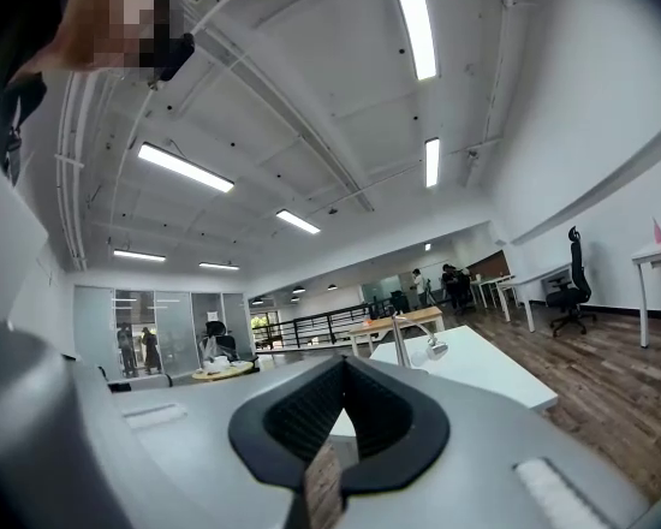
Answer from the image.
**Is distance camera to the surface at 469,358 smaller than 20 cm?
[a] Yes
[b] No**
[b]

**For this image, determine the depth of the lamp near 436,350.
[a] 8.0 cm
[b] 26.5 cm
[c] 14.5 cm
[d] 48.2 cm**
[d]

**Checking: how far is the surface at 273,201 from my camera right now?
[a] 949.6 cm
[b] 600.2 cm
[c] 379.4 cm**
[c]

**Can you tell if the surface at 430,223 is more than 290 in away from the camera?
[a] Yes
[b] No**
[b]

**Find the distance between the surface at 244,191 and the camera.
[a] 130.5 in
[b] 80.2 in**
[a]

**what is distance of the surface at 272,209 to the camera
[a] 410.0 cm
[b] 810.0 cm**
[a]

